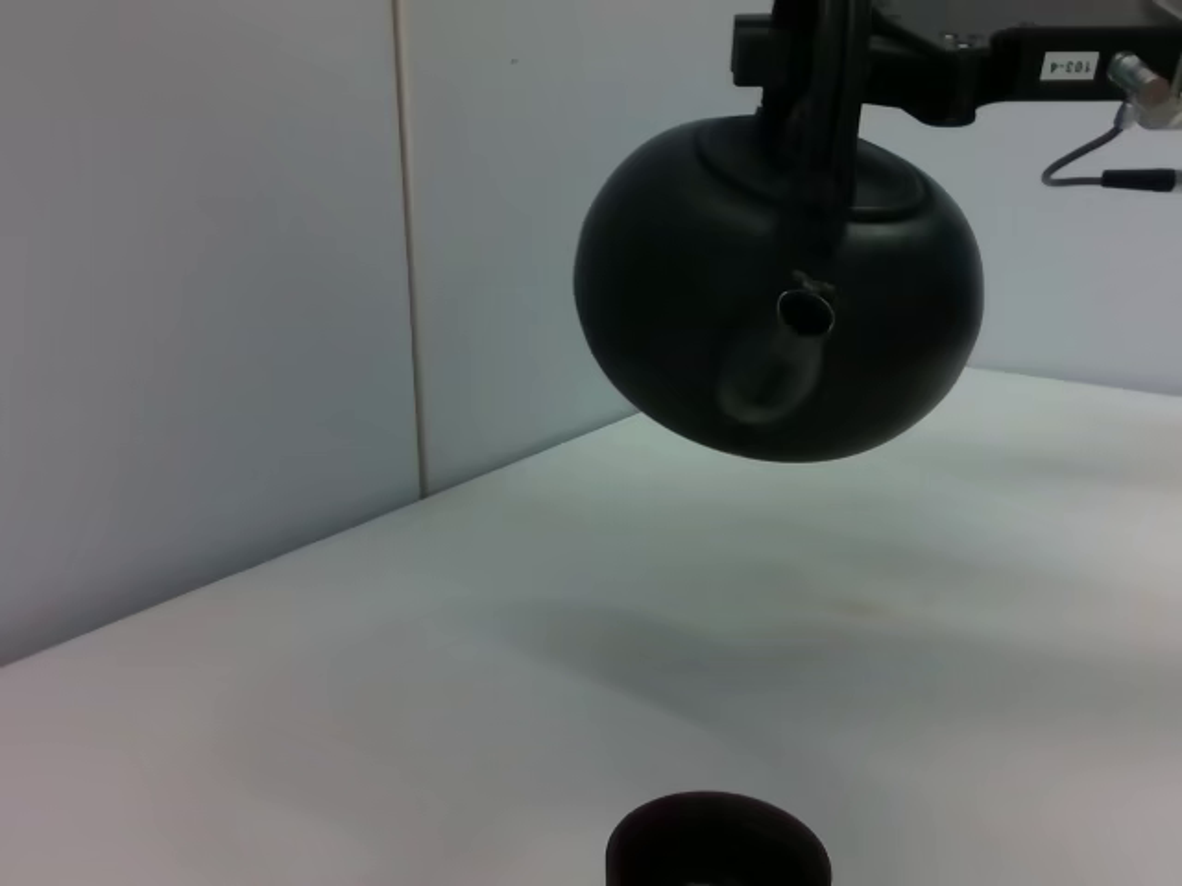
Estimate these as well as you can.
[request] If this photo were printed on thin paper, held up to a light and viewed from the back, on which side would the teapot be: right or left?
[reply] Left.
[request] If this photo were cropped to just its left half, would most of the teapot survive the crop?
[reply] No.
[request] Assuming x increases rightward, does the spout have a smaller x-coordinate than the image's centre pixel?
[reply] No.
